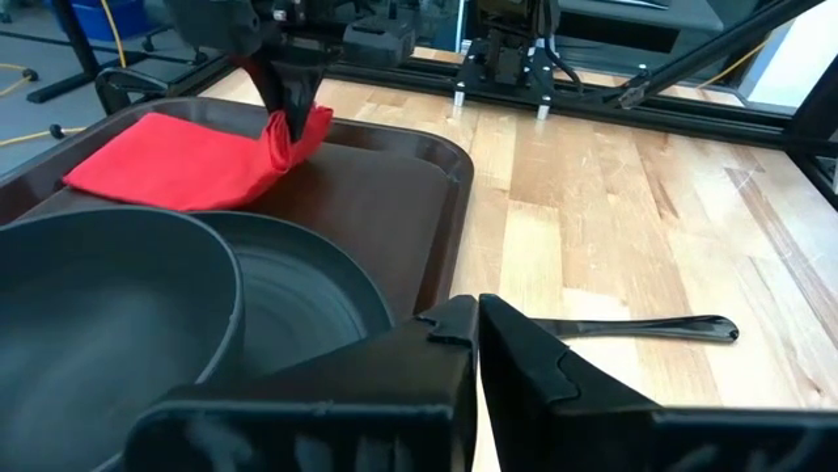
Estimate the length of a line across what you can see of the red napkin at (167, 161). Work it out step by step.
Actual span ≈ 20.5 cm
Endpoints: (78, 165), (307, 156)
Span in the image = √((307 − 78)² + (165 − 156)²) = 229 px
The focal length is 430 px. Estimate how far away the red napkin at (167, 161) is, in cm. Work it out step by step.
Distance from the camera = focal length × actual span ÷ span in the image = 430 × 20.5 ÷ 229 = 38.5 cm
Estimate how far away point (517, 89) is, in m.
0.539
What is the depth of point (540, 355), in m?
0.071
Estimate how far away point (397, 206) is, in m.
0.377
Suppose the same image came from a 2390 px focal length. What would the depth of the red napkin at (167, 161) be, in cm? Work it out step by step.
Distance from the camera = focal length × actual span ÷ span in the image = 2390 × 20.5 ÷ 229 = 214.0 cm
